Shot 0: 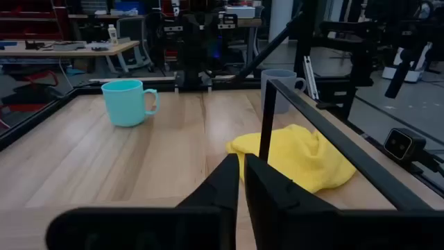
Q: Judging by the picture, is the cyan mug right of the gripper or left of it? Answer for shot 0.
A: left
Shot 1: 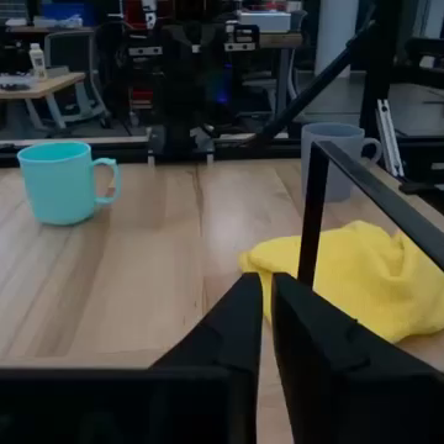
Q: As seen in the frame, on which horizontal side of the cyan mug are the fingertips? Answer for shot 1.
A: right
